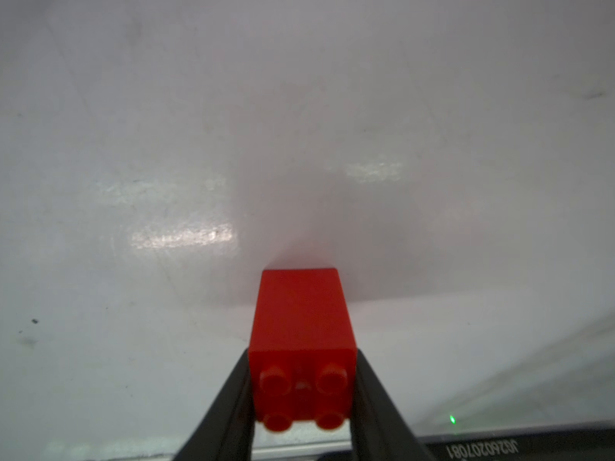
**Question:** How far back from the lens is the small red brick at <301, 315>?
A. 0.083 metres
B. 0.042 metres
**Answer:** A. 0.083 metres

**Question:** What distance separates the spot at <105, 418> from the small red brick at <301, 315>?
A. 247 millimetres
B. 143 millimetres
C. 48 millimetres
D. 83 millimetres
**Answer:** B. 143 millimetres

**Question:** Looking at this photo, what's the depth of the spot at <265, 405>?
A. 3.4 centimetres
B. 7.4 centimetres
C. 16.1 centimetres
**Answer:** B. 7.4 centimetres

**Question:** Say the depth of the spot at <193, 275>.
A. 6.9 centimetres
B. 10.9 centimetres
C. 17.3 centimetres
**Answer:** B. 10.9 centimetres

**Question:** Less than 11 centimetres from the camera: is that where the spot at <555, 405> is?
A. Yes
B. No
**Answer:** B. No

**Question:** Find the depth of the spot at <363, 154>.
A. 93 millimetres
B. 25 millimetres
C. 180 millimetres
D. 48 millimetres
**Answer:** A. 93 millimetres

